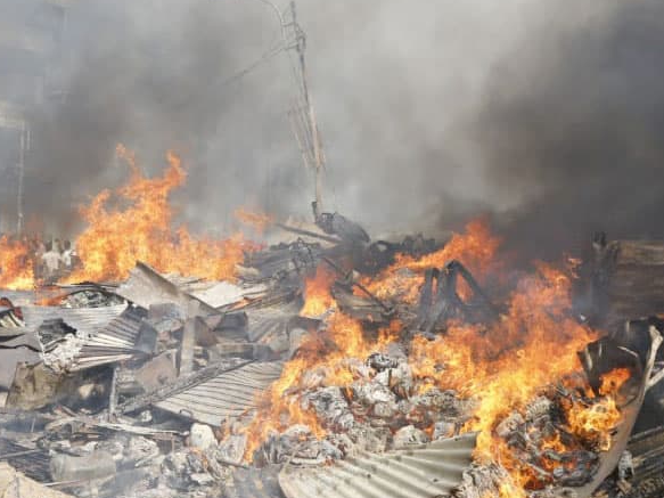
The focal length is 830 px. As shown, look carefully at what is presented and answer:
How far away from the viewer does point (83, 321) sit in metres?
11.4

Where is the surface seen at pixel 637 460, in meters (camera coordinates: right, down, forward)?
(1.99, 1.39, 5.93)

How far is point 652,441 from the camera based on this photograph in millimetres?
6082

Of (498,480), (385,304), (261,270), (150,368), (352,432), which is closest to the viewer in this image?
(498,480)

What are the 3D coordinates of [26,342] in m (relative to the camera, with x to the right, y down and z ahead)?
(-3.57, 1.10, 9.47)

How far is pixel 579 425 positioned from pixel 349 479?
2790 millimetres

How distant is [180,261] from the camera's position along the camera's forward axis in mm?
17750

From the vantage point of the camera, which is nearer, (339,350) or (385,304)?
(339,350)

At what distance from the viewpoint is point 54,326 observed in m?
11.3

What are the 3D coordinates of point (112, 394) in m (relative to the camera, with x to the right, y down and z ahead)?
(-2.21, 1.47, 8.26)

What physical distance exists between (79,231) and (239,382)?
16812 mm

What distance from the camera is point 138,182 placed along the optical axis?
21.0m

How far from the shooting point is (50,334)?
11028 millimetres

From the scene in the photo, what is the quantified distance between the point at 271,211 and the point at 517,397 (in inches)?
792

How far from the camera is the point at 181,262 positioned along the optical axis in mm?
17693

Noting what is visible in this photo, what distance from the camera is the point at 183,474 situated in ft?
20.8

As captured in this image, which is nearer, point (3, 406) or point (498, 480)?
point (498, 480)

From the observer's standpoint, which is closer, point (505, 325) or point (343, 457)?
point (343, 457)

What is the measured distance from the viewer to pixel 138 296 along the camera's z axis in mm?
13331

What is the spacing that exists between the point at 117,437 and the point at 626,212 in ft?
34.6

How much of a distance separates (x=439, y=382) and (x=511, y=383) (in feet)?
2.52

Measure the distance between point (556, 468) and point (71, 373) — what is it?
4.75m

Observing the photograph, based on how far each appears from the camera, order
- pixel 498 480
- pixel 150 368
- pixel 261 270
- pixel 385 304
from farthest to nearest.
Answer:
1. pixel 261 270
2. pixel 385 304
3. pixel 150 368
4. pixel 498 480
